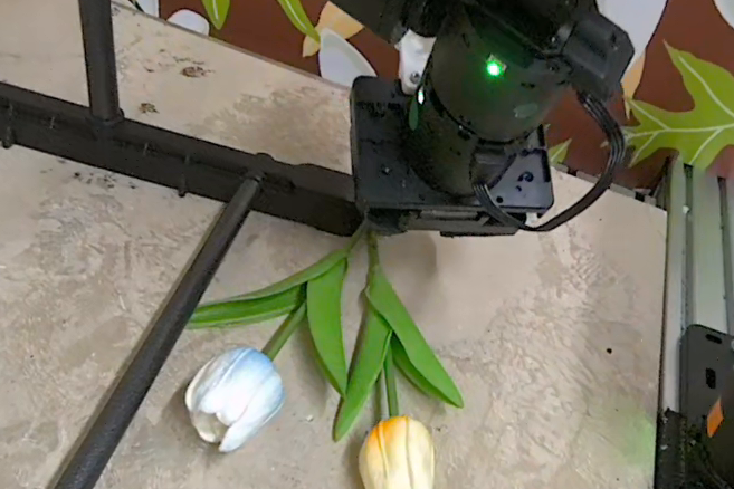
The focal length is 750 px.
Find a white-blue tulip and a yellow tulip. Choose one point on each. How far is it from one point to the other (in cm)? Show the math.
White-blue tulip: at (236, 392), depth ≈ 33.1 cm
Yellow tulip: at (400, 443), depth ≈ 33.5 cm
Difference in the image plane ≈ 7.5 cm
Depth difference = 33.5 - 33.1 = 0.4 cm
Straight-line distance = √(difference in the image plane² + depth difference²) = √(7.5² + 0.4²) = 7.5 cm
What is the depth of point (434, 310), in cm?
44.4
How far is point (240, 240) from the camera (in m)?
0.44
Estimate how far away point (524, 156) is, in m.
0.38
